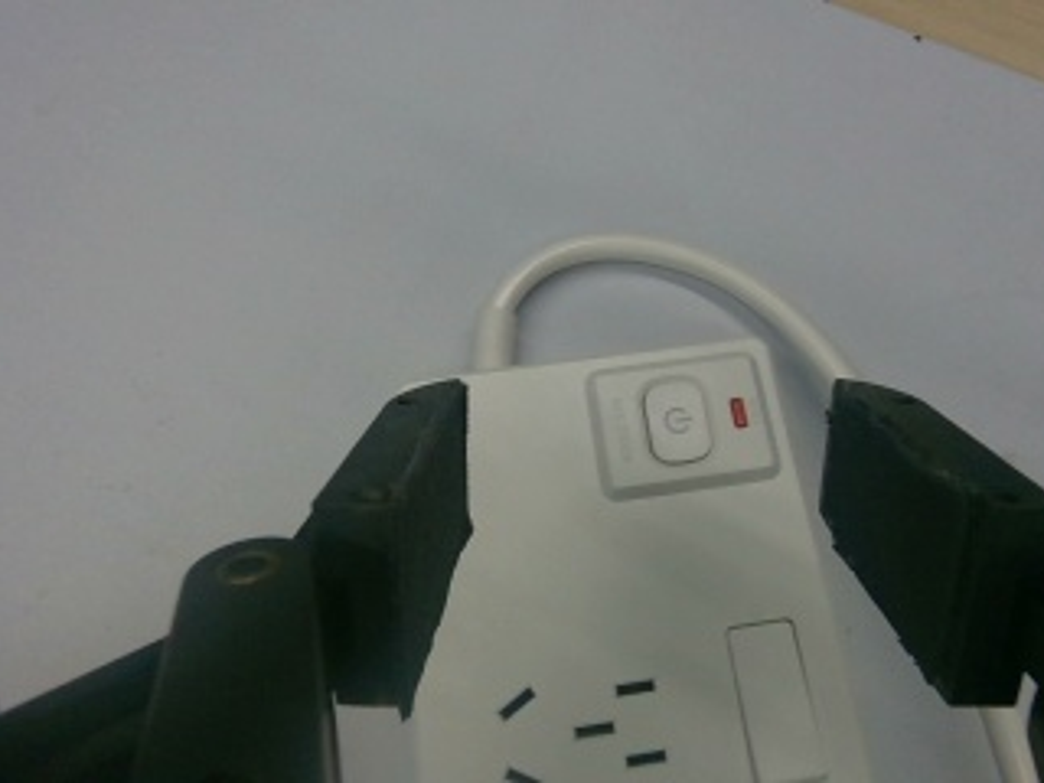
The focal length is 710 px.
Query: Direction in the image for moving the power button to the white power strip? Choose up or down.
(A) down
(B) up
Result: (A)
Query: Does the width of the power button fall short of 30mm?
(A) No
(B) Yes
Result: (B)
